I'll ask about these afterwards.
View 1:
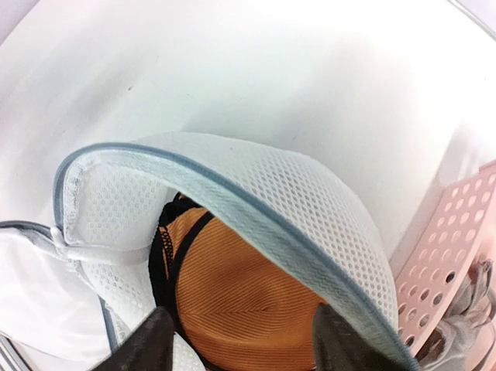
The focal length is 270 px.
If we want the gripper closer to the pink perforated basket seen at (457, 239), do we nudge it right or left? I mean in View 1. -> Right.
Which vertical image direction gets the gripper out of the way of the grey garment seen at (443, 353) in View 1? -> Up.
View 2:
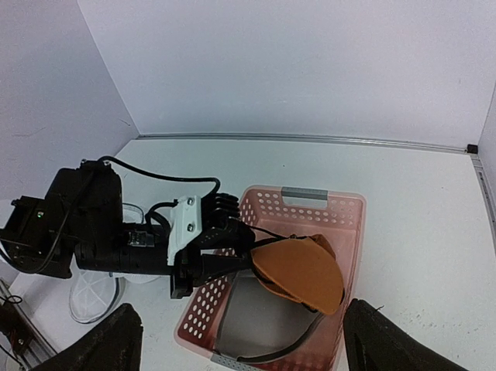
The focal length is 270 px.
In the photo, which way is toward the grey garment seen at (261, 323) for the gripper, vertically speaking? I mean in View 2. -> Down.
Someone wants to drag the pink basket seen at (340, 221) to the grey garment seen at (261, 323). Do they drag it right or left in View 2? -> Left.
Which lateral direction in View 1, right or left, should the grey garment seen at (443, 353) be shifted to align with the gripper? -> Left.
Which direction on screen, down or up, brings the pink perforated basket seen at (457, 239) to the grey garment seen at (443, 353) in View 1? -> Down.
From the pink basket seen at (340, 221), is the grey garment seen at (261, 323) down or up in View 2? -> Down.
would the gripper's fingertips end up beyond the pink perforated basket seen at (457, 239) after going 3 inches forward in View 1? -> Yep.
